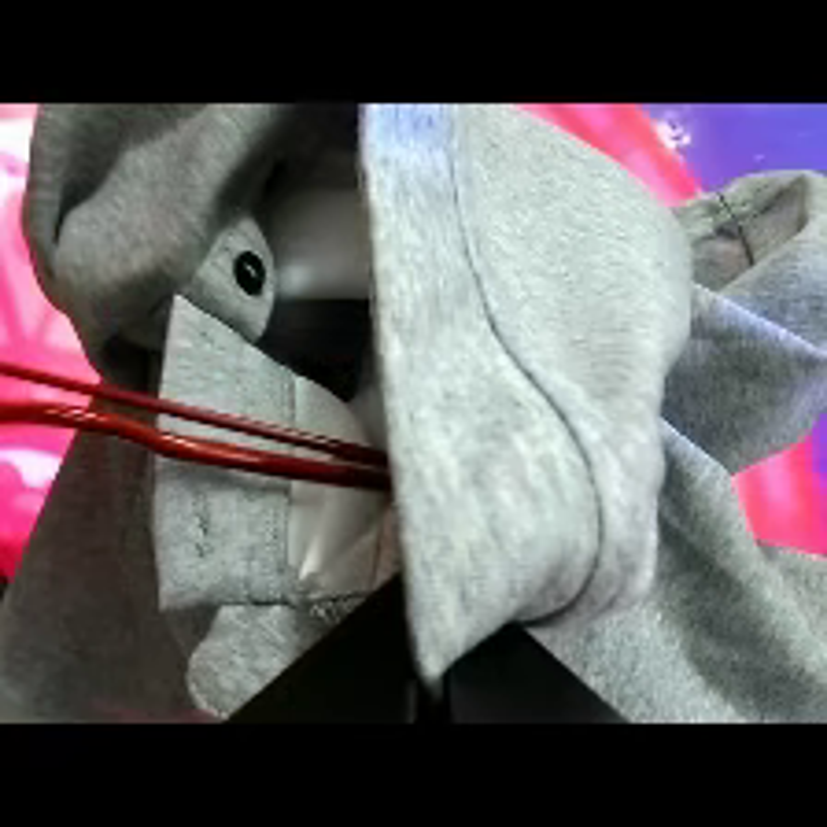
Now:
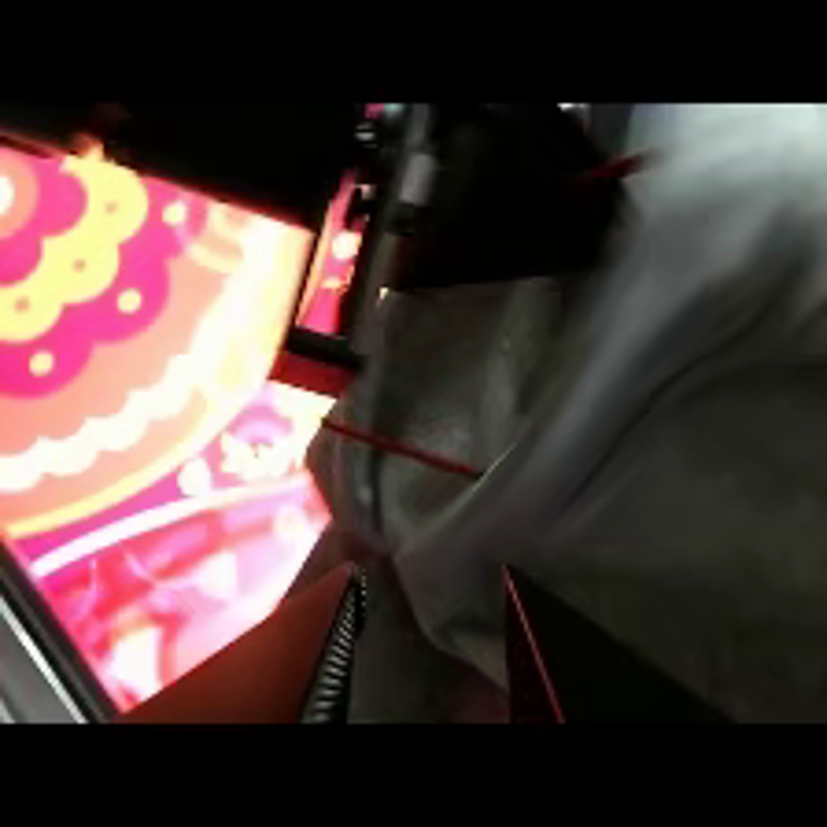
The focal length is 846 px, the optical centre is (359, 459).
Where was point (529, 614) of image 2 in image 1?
on the gripper
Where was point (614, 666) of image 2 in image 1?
on the gripper
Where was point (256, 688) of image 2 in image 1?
on the gripper
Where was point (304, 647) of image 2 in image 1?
on the gripper
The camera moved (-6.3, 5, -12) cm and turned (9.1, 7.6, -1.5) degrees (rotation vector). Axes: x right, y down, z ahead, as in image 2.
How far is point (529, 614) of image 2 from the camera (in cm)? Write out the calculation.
In image 1: it moves with the camera, so can't triangulate
Estimated depth ≈ 13.9 cm
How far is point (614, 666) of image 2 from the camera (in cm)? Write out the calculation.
In image 1: it moves with the camera, so can't triangulate
Estimated depth ≈ 11.9 cm
